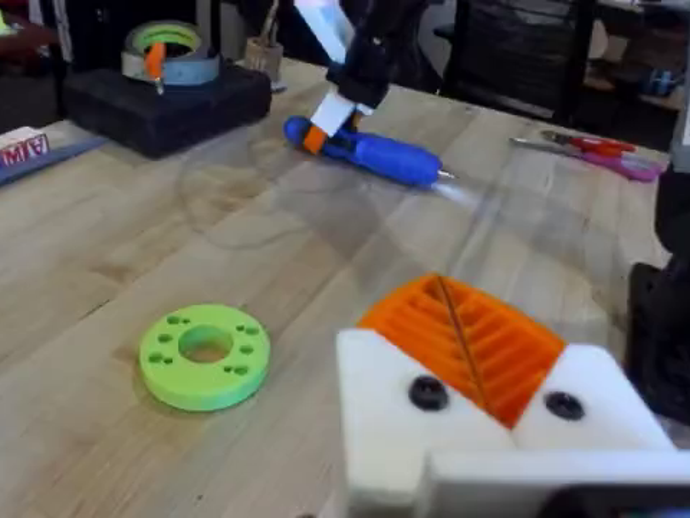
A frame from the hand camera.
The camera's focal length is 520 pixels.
- Give the depth of pixel (329, 85) relative to the camera. Give it in metres. Round it.
= 0.93
- From this vantage point, how far off is pixel (644, 111)? Give it in metres. Round it.
= 1.79
- Depth estimate for pixel (252, 230), please. Give it in metres. Round it.
= 0.52
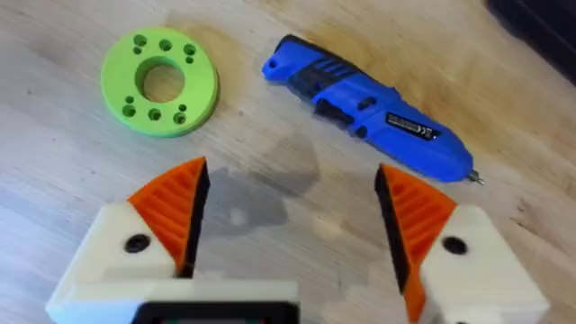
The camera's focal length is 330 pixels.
- Give the depth of pixel (26, 82) relative to the camera. Give it in metres. Round it.
= 0.26
- From this vantage point, how far off is pixel (344, 113)? Give it in metres. Round it.
= 0.28
- Depth estimate for pixel (41, 241), please. Give it in metres. Round it.
= 0.26
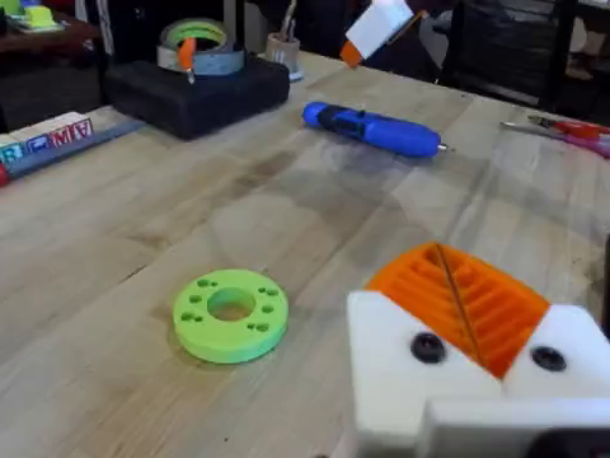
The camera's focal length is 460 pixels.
- Give the depth of pixel (120, 106) relative to the camera. Give it in metres. Round it.
= 0.68
- From this vantage point, how far off is pixel (12, 219)? Give it in metres. Round it.
= 0.47
- Depth estimate for pixel (271, 186), please. Give it in metres. Round it.
= 0.56
